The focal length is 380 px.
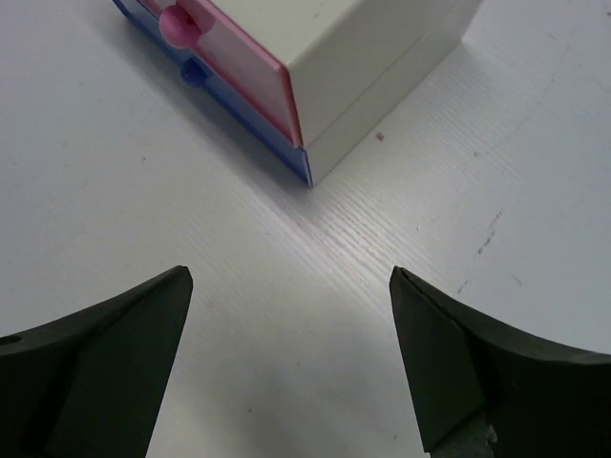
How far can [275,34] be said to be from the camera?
13.2 centimetres

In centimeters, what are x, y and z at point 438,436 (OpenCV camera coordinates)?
(3.5, 5.3, 9.8)

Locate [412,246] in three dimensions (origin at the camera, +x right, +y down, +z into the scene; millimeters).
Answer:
(79, 9, 274)

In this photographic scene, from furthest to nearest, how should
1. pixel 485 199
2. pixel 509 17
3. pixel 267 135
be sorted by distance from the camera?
pixel 509 17 > pixel 485 199 > pixel 267 135

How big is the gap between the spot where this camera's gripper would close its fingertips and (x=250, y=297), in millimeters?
135

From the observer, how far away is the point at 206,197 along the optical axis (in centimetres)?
29.0

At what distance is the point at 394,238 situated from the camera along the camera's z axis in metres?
0.276

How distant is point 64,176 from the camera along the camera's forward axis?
0.987 feet

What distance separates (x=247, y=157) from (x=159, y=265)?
10.7cm

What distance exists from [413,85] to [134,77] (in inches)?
8.98

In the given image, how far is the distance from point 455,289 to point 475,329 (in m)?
0.195

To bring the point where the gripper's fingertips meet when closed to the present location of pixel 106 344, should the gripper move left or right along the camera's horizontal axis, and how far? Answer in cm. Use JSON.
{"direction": "left", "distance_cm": 4.0}

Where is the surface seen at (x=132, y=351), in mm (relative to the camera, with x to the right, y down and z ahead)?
(-47, 32, 100)

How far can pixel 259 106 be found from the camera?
0.200m

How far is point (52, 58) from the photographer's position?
1.044ft

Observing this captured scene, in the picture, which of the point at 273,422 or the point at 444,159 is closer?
the point at 273,422

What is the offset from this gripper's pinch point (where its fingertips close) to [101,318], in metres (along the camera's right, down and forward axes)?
(-0.044, 0.004, -0.059)

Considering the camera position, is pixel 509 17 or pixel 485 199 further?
pixel 509 17

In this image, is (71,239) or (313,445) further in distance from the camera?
(71,239)

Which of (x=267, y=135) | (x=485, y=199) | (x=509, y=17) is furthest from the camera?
(x=509, y=17)

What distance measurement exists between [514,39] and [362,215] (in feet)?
0.616

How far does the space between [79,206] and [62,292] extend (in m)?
0.068

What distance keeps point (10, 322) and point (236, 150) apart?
220mm

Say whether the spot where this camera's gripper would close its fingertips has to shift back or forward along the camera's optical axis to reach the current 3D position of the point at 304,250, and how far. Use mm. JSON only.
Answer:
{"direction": "forward", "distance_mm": 130}

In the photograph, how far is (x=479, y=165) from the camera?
11.04 inches

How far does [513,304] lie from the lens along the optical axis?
263mm

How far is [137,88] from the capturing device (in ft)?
1.011
